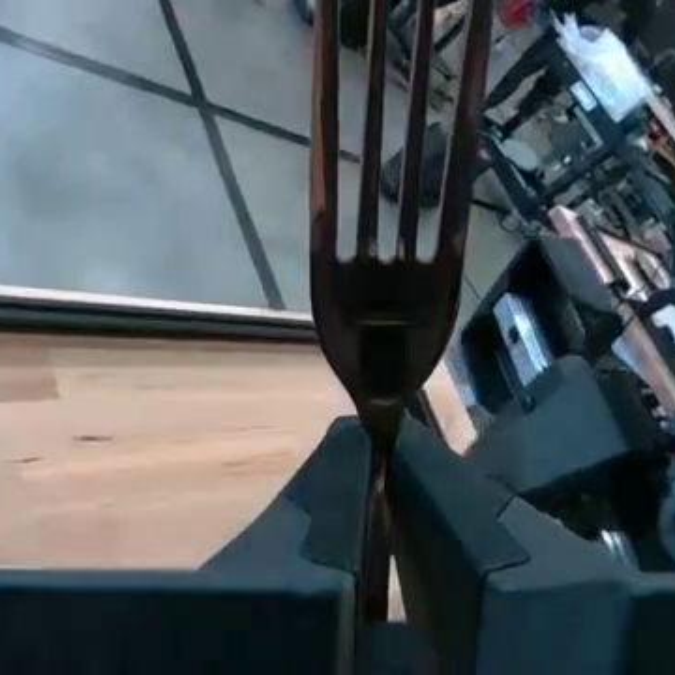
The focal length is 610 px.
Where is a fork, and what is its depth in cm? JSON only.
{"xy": [383, 300], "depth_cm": 9.6}
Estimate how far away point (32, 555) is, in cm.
38.4
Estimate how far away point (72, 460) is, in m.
0.43
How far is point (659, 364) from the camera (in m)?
1.96
